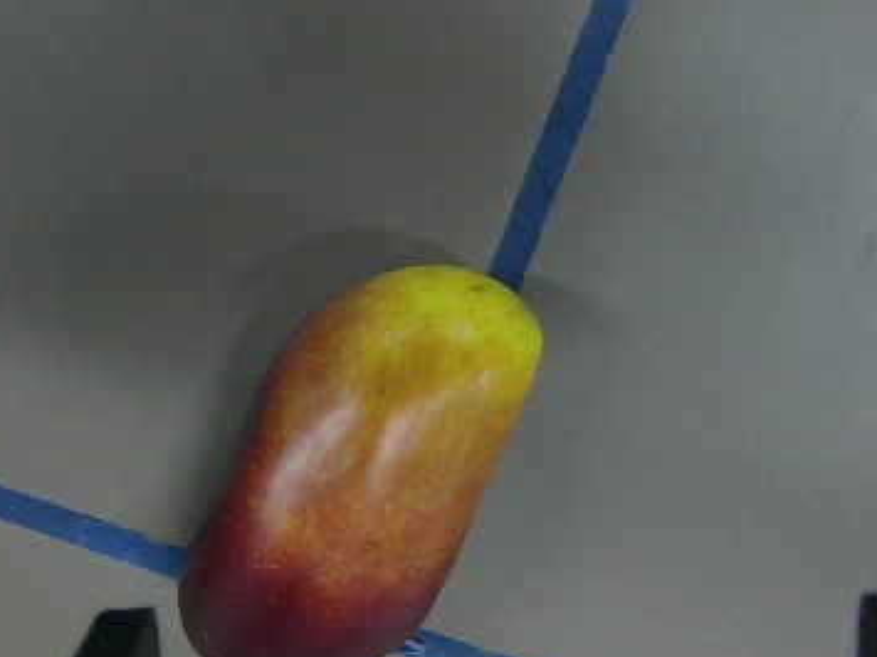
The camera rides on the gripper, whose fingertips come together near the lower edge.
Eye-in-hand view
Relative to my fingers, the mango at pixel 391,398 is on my left.
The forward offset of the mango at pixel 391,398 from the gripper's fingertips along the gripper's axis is 0.109 metres.
